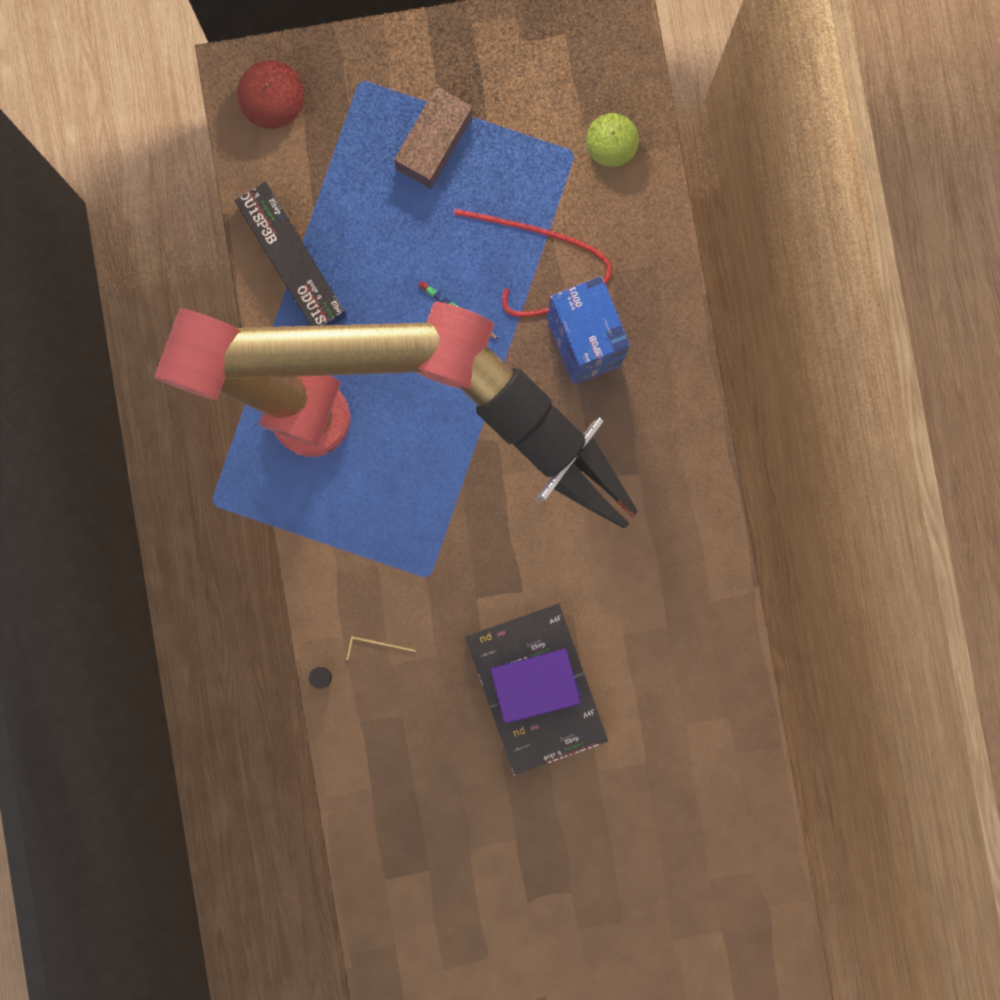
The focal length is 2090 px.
Query: Estimate the camera's range to the box at (535, 685).
a. 1.19 meters
b. 2.53 meters
c. 5.36 meters
Result: b
Query: Estimate the camera's range to the book at (547, 728).
a. 1.06 meters
b. 2.55 meters
c. 0.69 meters
d. 1.65 meters
Result: b
Query: Estimate the camera's range to the cap at (320, 677).
a. 1.31 meters
b. 4.98 meters
c. 2.55 meters
d. 0.67 meters
Result: c
Query: Estimate the camera's range to the point at (223, 316).
a. 1.75 meters
b. 0.47 meters
c. 3.38 meters
d. 0.90 meters
Result: c
Query: Estimate the camera's range to the point at (868, 437).
a. 5.38 meters
b. 2.52 meters
c. 11.48 meters
Result: b
Query: Estimate the camera's range to the point at (829, 718).
a. 1.85 meters
b. 5.50 meters
c. 3.19 meters
d. 1.08 meters
Result: c
Query: What distance separates the point at (494, 221) from the camera?
a. 1.72 meters
b. 2.62 meters
Result: b
Query: Tell me the distance between the camera and the point at (952, 630).
a. 1.05 meters
b. 2.28 meters
Result: b
